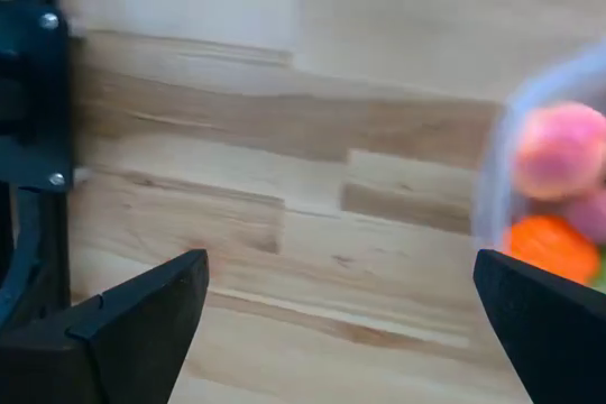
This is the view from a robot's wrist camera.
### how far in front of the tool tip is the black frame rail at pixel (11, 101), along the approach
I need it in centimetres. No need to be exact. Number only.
15

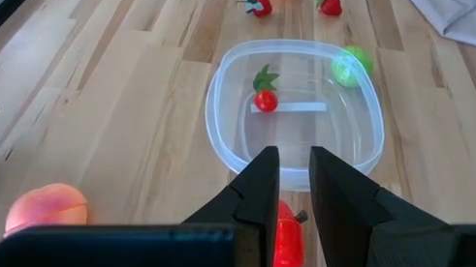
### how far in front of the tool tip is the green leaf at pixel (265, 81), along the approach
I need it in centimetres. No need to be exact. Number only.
27

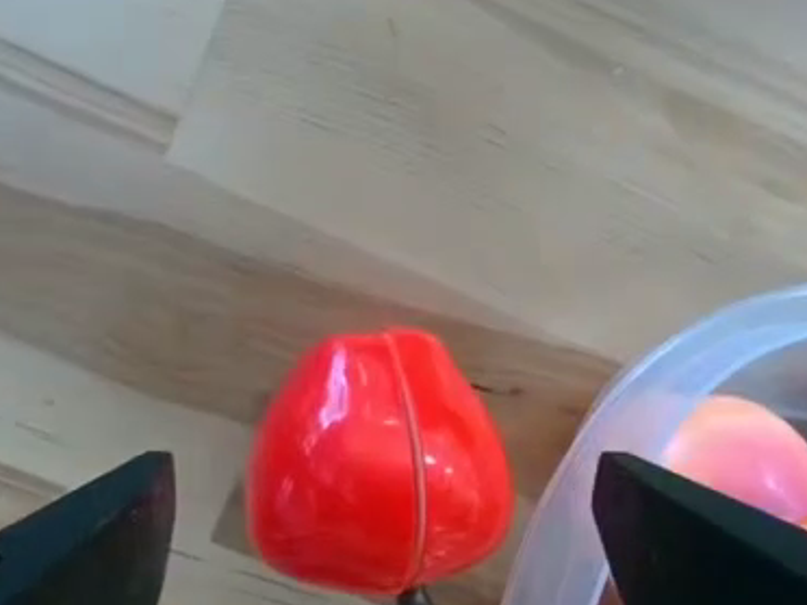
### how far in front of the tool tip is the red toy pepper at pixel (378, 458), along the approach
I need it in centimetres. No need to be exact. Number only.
3

